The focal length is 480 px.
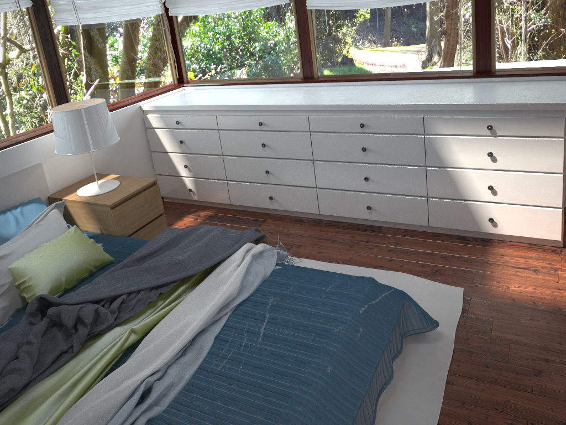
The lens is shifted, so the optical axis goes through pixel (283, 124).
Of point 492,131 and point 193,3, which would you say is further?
point 193,3

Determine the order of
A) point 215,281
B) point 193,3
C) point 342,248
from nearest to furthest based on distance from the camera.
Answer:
1. point 215,281
2. point 342,248
3. point 193,3

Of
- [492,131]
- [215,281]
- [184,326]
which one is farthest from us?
[492,131]

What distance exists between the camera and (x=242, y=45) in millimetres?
4244

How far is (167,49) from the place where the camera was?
14.8ft

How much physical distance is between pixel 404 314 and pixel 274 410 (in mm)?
848

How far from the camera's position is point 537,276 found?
2.59m

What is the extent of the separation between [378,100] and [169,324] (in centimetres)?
185

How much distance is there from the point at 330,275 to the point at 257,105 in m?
1.50

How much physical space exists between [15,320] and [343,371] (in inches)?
61.9

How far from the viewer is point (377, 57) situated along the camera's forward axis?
3717 mm

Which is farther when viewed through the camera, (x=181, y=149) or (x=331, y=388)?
(x=181, y=149)

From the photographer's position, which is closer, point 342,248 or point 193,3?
point 342,248

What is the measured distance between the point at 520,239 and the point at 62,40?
3380mm

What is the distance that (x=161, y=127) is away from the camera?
3988mm

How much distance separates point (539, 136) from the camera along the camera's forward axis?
270 cm

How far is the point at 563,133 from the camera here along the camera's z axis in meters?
2.62

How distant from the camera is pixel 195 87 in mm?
4458

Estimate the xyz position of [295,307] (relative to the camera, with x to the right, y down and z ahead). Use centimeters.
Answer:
(5, 80, 211)

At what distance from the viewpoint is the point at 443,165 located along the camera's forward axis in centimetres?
298

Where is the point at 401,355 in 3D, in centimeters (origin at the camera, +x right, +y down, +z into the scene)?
(53, 103, 215)

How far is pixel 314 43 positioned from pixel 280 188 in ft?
3.99

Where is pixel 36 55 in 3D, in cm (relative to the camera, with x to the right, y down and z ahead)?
(-171, -48, 335)
